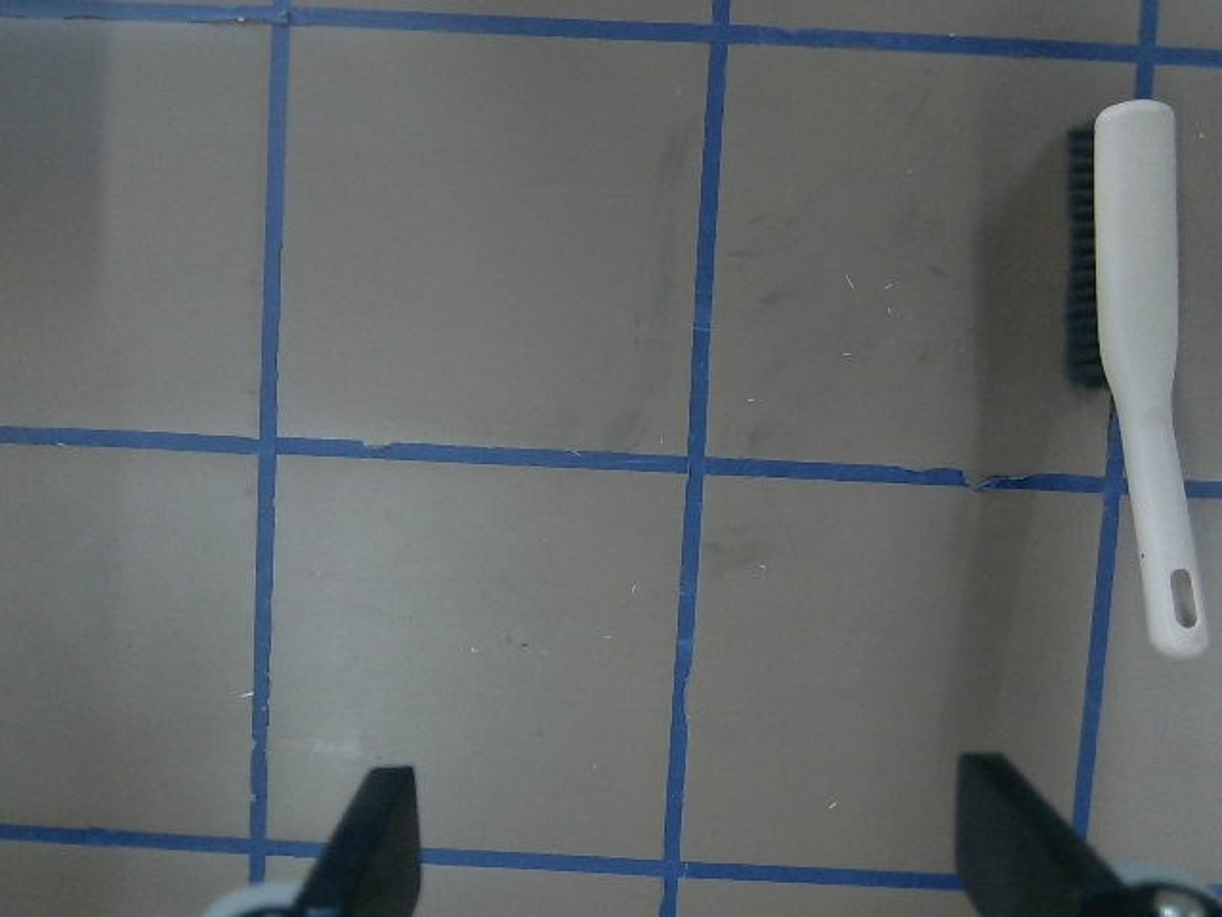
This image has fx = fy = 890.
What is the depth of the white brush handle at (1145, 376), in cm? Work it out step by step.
Real size ≈ 27.1 cm
Edge pixels: (1128, 103), (1164, 652)
Size in pixels = √((1164 - 1128)² + (652 - 103)²) = 550 px
Depth = focal length × real size / size in pixels = 890 × 27.1 / 550 = 43.9 cm
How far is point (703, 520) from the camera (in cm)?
50.5
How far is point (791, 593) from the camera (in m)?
0.51
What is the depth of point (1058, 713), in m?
0.51
